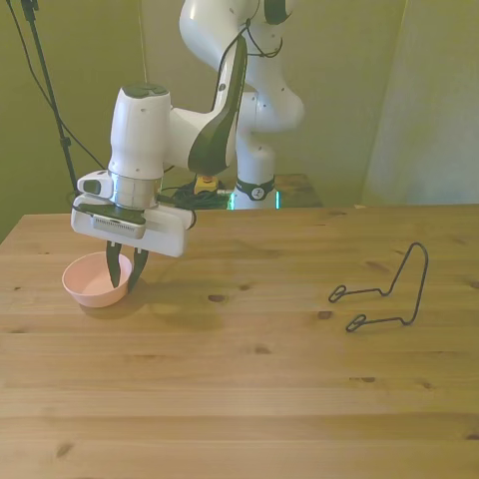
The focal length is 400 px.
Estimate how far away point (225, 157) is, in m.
0.63
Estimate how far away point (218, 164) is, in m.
0.64
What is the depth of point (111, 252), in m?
0.69
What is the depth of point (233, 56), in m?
0.66
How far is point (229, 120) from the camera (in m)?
0.64
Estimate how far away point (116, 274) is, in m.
0.71
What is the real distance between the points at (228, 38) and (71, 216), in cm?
39.8
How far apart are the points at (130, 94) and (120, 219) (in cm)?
19.8
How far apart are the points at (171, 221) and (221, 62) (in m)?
0.28
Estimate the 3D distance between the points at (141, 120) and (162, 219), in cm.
15.6
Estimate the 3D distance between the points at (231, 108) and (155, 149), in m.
0.15
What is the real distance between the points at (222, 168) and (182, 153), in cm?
6.9
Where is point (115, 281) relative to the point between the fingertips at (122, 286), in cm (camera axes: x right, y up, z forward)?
-1.2, 0.9, -0.4
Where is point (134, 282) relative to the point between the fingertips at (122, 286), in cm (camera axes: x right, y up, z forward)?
2.5, 1.0, -2.1
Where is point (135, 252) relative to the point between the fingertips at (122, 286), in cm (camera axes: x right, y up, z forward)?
3.0, 6.3, -4.4
